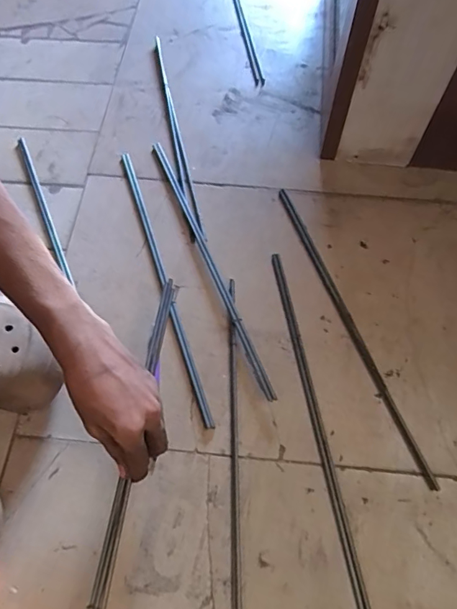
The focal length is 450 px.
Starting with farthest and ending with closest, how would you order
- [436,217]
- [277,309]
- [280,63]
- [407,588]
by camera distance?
[280,63]
[436,217]
[277,309]
[407,588]

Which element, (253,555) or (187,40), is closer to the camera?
(253,555)

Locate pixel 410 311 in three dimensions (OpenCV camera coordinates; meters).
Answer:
(0.219, 0.008, 0.536)

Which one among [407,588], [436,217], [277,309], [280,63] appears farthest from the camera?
[280,63]

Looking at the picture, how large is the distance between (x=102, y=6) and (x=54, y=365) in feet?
2.218

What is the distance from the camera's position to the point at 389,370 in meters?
0.506

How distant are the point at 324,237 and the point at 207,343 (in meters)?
0.207

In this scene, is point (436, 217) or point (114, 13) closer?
point (436, 217)

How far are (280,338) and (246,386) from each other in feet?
0.230

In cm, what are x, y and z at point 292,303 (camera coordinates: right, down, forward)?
(7.8, -0.1, 53.8)

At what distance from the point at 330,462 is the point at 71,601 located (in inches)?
11.05

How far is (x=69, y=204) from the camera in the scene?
61.4cm

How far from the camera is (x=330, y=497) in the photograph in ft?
1.492

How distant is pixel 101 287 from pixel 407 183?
43.9 centimetres

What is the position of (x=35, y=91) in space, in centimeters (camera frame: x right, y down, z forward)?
(-30.4, -33.6, 70.4)

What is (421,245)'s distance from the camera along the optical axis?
0.573m

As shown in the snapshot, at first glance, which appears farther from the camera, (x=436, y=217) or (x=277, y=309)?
(x=436, y=217)

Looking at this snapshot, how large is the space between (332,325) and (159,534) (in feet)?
0.953

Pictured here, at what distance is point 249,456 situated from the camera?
47.2cm

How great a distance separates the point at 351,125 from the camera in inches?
22.81

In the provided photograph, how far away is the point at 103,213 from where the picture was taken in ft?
1.967

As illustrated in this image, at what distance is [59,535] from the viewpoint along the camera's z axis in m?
0.445

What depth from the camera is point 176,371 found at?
512mm
